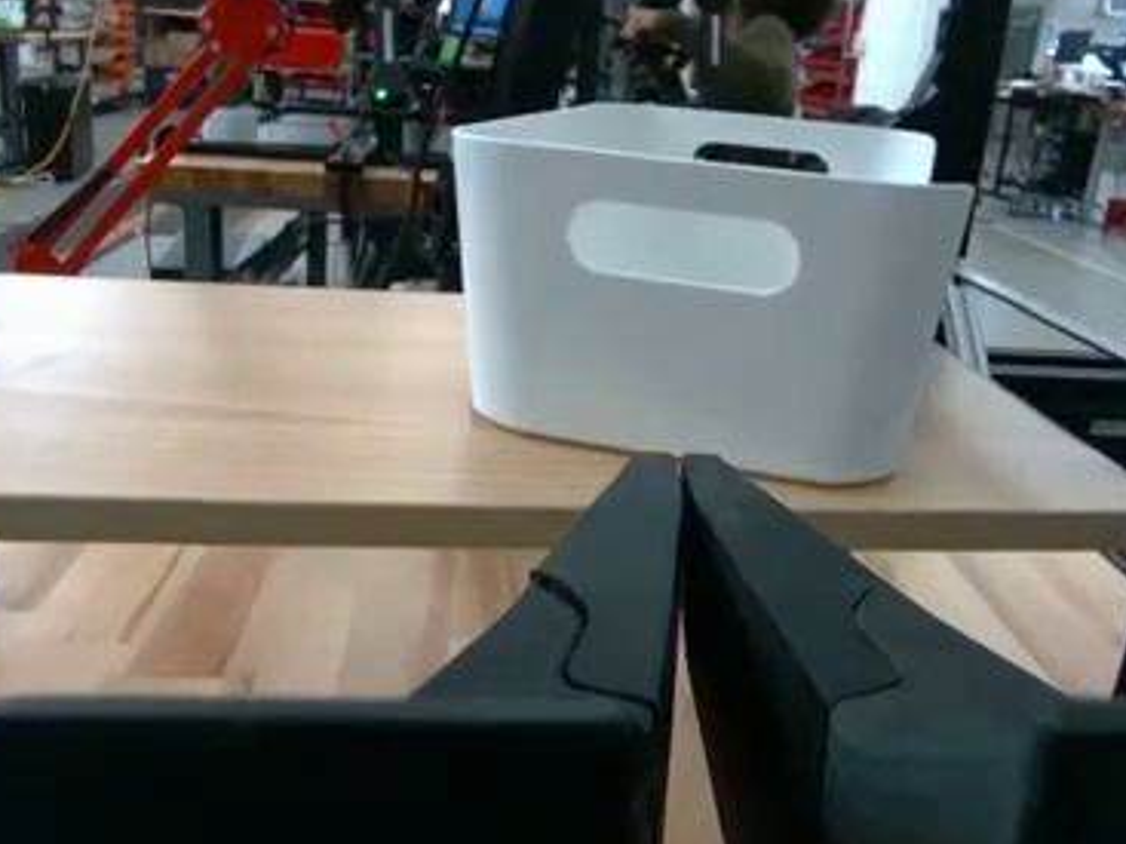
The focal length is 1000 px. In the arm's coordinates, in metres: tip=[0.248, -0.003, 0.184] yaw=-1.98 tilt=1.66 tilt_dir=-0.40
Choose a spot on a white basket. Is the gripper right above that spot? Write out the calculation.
White basket: at (704, 277)
Spot straight below the gripper: below the picture
Error right in the picture ≈ 0.018 m
Error up in the picture ≈ 0.166 m
Picture right, in the arm's axes = (cos(yaw), sin(yaw)) = (cos(-1.98), sin(-1.98)) = (-0.398, -0.917)
Picture up, in the arm's axes = (-sin(yaw), cos(yaw)) = (0.917, -0.398)
Move = error right * picture right + error up * picture up = 0.018 * (-0.398, -0.917) + 0.166 * (0.917, -0.398) = (0.145, -0.083) m
Target = tip + move = (0.248, -0.003) + (0.145, -0.083) = (0.393, -0.086) m
Length of the move = sqrt(0.145^2 + (-0.083)^2) = 0.167 m
Lined up (within 0.02 m)? 0.167 >= 0.02, so no
